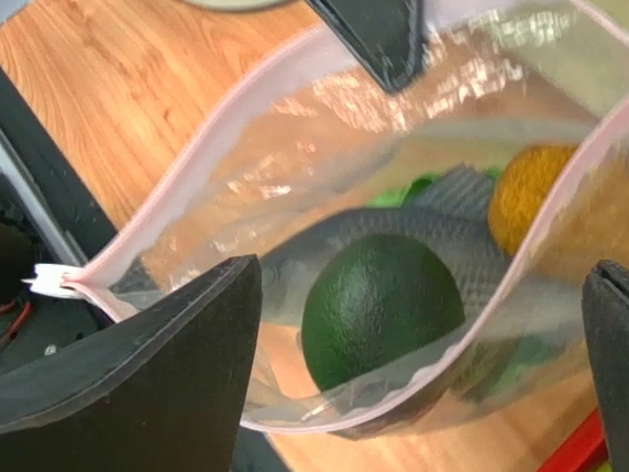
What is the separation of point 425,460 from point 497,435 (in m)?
0.049

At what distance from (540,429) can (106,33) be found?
51.0 centimetres

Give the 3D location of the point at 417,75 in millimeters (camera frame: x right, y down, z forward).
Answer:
(31, -47, 205)

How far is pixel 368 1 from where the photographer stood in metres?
0.197

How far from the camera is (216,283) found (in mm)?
134

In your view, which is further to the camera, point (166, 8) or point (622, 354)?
point (166, 8)

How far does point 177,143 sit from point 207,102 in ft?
0.138

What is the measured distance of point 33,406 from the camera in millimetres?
80

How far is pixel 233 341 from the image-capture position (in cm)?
13.7

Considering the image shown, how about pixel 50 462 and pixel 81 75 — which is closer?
pixel 50 462

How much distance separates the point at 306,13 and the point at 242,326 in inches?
20.05

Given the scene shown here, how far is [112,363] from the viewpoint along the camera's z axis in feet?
0.317

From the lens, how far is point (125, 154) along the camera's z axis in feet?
2.023

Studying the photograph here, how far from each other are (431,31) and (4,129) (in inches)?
22.19

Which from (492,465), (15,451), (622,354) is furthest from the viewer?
(492,465)

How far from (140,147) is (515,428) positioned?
375 millimetres

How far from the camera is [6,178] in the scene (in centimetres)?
63.9

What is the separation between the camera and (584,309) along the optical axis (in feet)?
0.471

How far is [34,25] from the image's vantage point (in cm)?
70.8

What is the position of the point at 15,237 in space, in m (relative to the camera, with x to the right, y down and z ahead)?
(-0.221, -0.001, 0.571)

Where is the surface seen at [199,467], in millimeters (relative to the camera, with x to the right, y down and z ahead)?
(-18, 36, 119)

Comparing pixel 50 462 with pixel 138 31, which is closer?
pixel 50 462

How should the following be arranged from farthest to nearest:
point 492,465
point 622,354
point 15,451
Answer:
point 492,465, point 622,354, point 15,451
